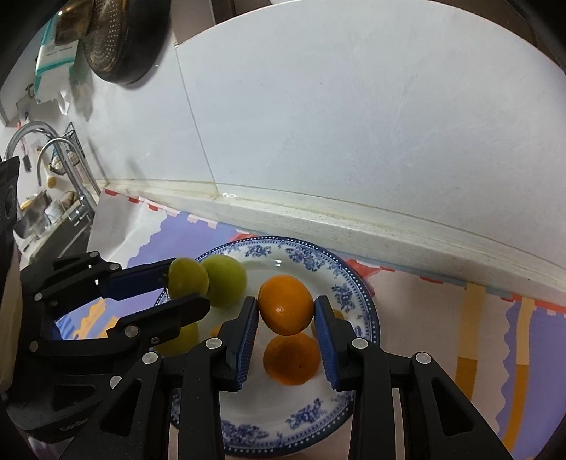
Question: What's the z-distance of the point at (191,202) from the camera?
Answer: 295 mm

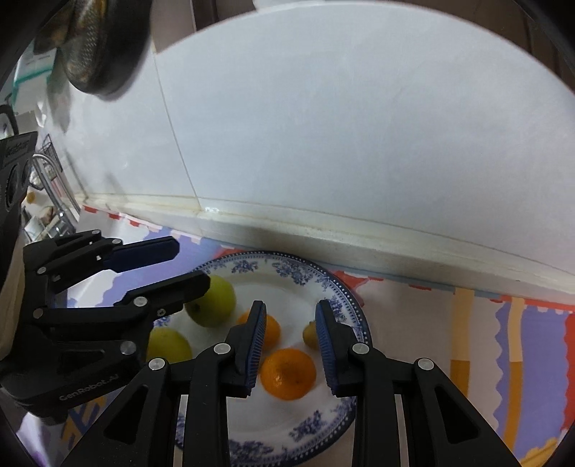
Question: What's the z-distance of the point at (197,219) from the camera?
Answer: 263 mm

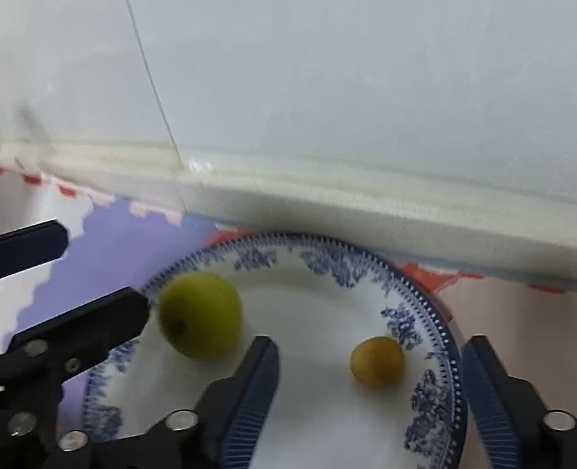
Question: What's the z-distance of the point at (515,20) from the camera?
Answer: 129 mm

